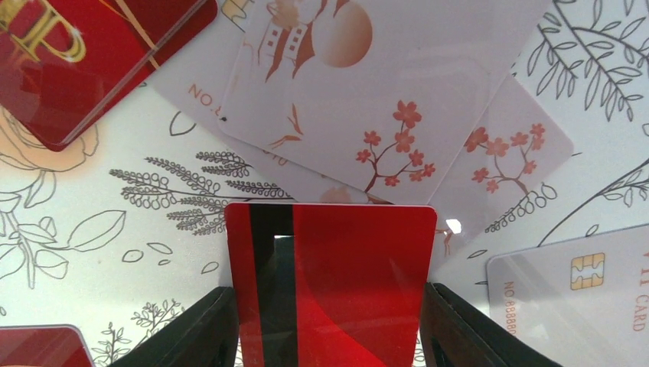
Which direction, left or right from the camera's perspective, does the pale card @ column 368, row 76 travel if someone pushes it directly away from the red card @ column 82, row 49?
Answer:
right
Filling the blank in 'the pale card @ column 368, row 76 is to the ___ of the red card @ column 82, row 49', which word makes it true, right or left?
Answer:
right
